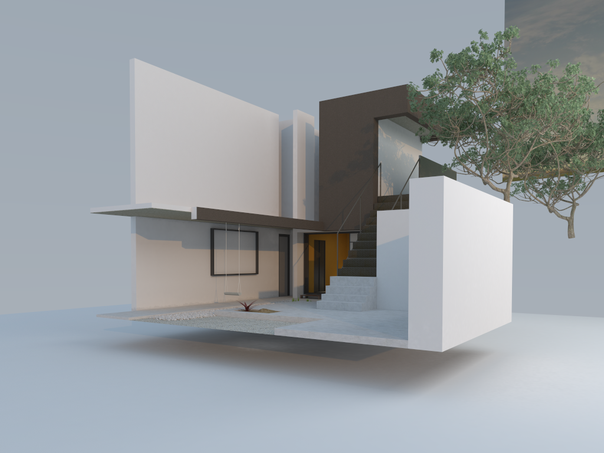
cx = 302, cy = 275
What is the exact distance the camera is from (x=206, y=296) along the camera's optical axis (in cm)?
1401

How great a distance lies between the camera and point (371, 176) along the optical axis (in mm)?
14300

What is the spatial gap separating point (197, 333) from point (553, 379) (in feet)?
27.4

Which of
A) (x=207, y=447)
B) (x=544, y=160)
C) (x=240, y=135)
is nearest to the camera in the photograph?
(x=207, y=447)

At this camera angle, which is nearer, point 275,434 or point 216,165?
point 275,434

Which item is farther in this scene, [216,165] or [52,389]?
[216,165]

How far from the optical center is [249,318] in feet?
35.9

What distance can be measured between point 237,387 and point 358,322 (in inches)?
108

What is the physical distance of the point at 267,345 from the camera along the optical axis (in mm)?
11443

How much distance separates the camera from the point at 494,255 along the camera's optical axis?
9.26 meters

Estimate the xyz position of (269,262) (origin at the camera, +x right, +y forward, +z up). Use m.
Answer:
(-1.01, 16.31, 0.41)

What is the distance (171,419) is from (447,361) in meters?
5.52

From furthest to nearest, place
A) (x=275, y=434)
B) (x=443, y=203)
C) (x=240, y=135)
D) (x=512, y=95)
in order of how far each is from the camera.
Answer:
1. (x=240, y=135)
2. (x=512, y=95)
3. (x=443, y=203)
4. (x=275, y=434)

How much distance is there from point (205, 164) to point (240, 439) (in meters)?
9.86

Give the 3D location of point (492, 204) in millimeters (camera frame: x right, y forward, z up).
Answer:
(3307, 9054, 1240)

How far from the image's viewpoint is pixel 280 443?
5321 mm

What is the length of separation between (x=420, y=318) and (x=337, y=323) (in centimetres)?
229

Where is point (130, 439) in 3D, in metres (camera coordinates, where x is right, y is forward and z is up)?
(-1.79, 5.44, -1.71)

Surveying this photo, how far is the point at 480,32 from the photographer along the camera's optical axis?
32.7ft

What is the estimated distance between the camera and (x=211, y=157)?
14.1 meters

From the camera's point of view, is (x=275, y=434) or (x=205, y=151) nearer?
(x=275, y=434)

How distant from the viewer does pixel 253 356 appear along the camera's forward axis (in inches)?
398

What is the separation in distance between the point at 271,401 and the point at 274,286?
9738 mm
